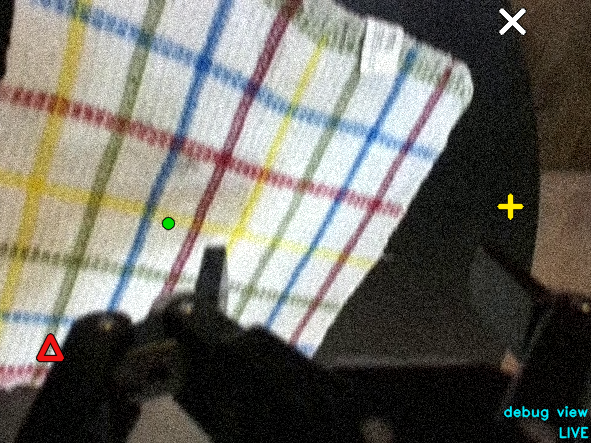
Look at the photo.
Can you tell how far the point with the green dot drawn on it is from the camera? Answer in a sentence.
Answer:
From the lens, the point with the green dot drawn on it is about 10.2 inches away.
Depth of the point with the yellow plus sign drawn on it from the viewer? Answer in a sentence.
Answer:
The distance from the camera to the point with the yellow plus sign drawn on it is 14.4 inches.
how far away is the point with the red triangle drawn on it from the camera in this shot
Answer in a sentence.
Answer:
The distance between the lens and the point with the red triangle drawn on it is 10.6 inches.
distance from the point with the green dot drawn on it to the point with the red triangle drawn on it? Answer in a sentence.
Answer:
The distance of the point with the green dot drawn on it from the point with the red triangle drawn on it is about 4.3 inches.
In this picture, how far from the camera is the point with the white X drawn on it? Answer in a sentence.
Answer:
Measured from the camera, the point with the white X drawn on it is 11.1 inches away.
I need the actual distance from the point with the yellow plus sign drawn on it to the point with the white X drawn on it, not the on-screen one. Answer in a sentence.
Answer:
The distance of the point with the yellow plus sign drawn on it from the point with the white X drawn on it is about 5.6 inches.
